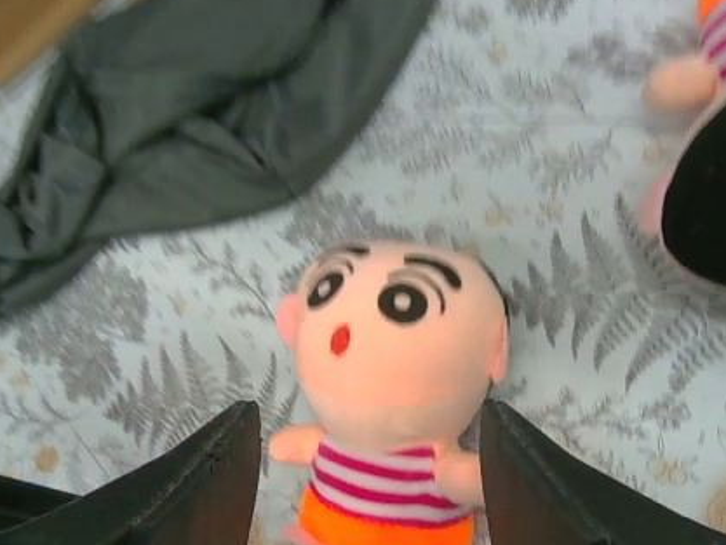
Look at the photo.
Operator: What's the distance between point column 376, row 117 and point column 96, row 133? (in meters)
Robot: Estimated: 0.21 meters.
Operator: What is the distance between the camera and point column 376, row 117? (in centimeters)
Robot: About 43 centimeters from the camera.
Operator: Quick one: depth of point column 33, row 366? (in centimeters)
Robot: It's roughly 52 centimeters from the lens.
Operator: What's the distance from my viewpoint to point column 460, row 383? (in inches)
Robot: About 12 inches from the camera.
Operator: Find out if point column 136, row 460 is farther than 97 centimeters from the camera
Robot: No.
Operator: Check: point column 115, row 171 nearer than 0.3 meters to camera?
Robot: No.
